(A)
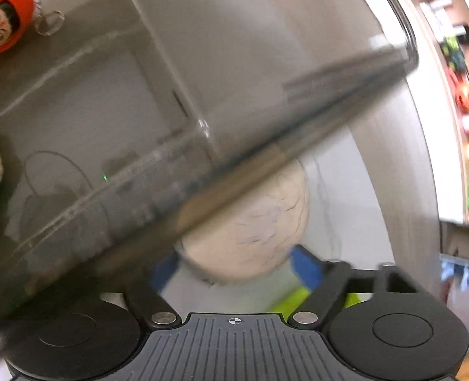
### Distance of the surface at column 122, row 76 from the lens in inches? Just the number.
6.1

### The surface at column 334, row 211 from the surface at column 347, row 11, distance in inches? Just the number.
45.8

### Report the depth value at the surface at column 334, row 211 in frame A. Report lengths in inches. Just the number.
9.2

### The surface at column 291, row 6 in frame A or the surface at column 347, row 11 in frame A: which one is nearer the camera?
surface at column 291, row 6 in frame A

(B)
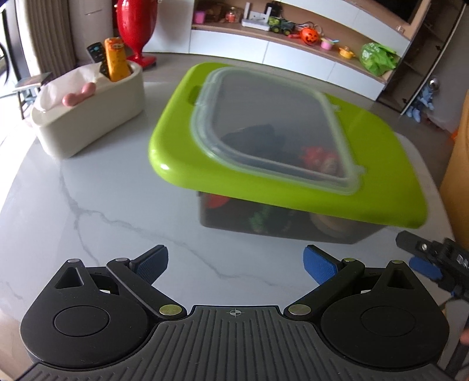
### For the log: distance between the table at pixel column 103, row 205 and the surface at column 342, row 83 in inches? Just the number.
83.9

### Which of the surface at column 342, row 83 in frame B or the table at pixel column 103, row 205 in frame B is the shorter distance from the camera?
table at pixel column 103, row 205 in frame B

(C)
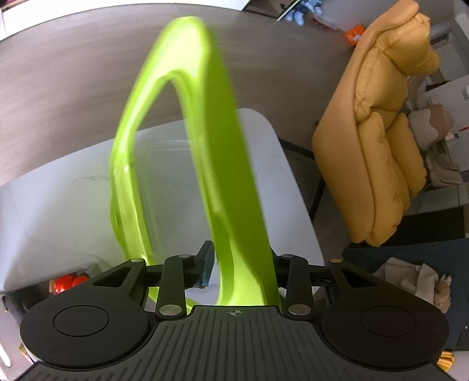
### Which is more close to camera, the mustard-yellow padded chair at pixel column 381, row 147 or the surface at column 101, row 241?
surface at column 101, row 241

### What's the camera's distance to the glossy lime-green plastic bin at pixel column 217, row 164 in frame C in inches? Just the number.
3.4

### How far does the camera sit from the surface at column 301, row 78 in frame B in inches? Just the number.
63.8

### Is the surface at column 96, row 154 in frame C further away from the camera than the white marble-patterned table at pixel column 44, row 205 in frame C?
Yes.

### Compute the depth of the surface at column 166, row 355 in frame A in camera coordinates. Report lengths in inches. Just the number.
1.9

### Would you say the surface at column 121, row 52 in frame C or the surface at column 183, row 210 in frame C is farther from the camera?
surface at column 121, row 52 in frame C

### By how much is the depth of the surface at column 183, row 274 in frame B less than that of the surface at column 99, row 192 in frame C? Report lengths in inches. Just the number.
3.8

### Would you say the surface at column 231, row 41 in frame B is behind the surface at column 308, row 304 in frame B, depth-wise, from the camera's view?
Yes.

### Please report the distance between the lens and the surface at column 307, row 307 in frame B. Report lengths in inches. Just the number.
2.5

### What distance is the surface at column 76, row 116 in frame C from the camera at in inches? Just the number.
28.9

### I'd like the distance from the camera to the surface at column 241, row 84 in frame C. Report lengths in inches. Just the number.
48.1

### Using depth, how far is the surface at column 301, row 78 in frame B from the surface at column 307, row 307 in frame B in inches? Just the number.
76.5

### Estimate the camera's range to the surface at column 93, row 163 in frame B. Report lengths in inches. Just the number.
13.7

